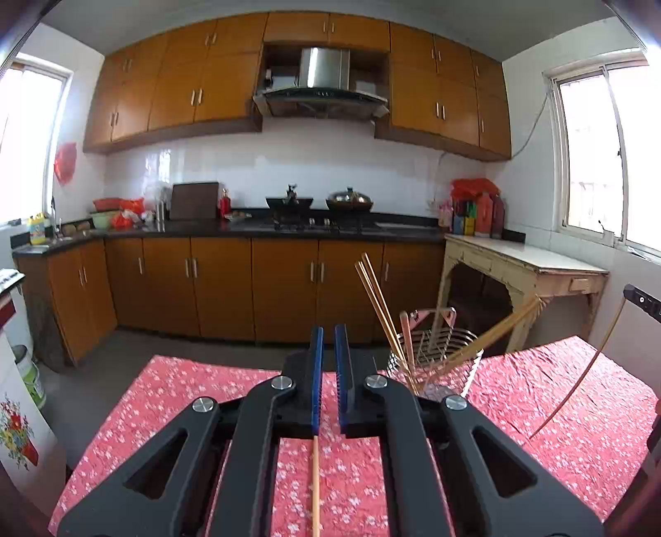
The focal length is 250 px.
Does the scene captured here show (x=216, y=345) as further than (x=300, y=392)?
Yes

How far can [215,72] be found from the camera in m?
1.182

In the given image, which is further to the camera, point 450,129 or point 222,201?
point 222,201

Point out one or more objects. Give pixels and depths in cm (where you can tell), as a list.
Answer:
- chopstick (316, 483): 21.4 cm
- wire utensil holder (434, 359)
- white flowered cabinet (17, 426)
- red flowered table (165, 413): 27.8 cm

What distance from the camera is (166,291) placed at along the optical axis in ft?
4.390

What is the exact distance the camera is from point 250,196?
5.830 feet

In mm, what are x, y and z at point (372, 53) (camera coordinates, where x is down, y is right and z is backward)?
(-1506, 300, -1299)

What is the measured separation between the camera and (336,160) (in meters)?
1.772

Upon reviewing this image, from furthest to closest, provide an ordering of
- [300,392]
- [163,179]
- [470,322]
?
[163,179]
[470,322]
[300,392]

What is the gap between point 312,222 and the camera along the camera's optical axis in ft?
4.991

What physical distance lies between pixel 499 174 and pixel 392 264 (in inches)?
53.76

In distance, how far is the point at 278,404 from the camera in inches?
2.76

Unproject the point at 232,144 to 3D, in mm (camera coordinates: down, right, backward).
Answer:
(-933, -737, -1664)

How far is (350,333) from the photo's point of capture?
153.3 centimetres

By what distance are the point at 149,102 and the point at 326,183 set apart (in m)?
1.504

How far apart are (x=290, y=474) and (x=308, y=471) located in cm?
2.3

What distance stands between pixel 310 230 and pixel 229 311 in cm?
67.5

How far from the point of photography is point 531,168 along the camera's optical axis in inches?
52.20
